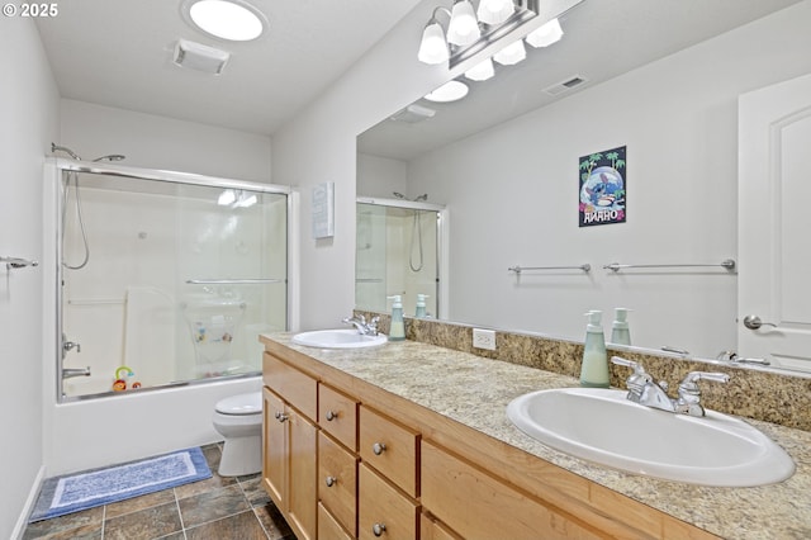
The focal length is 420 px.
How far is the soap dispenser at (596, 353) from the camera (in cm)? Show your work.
Edges: (595, 309), (594, 387)
Real size ≈ 21.0 cm
Size in pixels = √((595 - 594)² + (387 - 309)²) = 78 px
Distance = focal length · real size / size in pixels = 420 · 21.0 / 78 = 113.1 cm
